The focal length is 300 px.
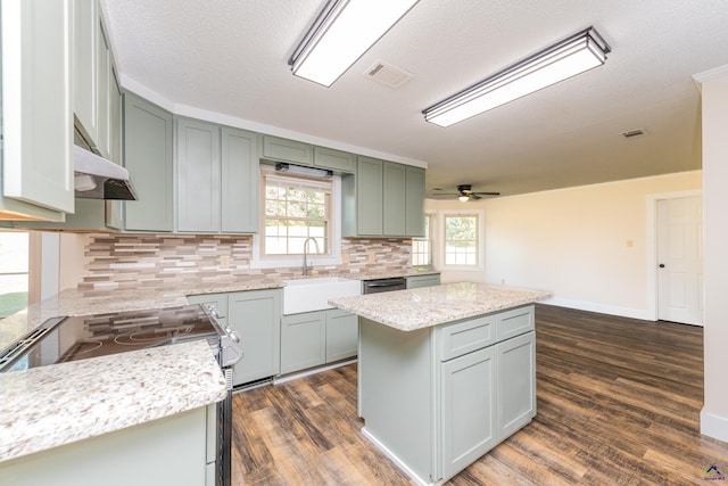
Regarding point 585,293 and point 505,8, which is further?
point 585,293

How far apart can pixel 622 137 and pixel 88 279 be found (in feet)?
16.4

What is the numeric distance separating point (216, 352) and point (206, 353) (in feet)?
0.58

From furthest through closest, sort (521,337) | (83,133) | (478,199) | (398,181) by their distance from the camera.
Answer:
(478,199) → (398,181) → (521,337) → (83,133)

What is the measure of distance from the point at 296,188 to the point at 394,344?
7.44 feet

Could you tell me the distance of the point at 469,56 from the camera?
1789 mm

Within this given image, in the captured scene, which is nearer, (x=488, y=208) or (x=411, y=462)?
(x=411, y=462)

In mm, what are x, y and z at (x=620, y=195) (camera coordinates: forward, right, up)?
(4984, 4279, 797)

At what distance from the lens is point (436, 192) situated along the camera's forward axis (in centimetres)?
632

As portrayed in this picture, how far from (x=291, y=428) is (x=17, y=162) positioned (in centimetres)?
204

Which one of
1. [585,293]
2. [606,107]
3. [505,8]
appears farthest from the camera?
[585,293]

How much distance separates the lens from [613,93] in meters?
2.20

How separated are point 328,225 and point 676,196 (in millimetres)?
5187

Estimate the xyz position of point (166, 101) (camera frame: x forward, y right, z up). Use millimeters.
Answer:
(2346, -1550, 1107)

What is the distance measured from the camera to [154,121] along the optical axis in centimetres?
224

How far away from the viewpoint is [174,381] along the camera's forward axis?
77cm

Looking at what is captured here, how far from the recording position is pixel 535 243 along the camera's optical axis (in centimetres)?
615

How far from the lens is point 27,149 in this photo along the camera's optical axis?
0.59m

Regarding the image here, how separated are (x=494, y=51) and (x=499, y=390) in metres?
2.00

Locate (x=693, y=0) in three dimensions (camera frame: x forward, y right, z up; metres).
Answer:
(1.37, 1.51, 1.11)

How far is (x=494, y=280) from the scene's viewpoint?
22.7 feet

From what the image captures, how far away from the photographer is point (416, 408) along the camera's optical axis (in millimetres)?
1589

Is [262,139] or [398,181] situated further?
[398,181]
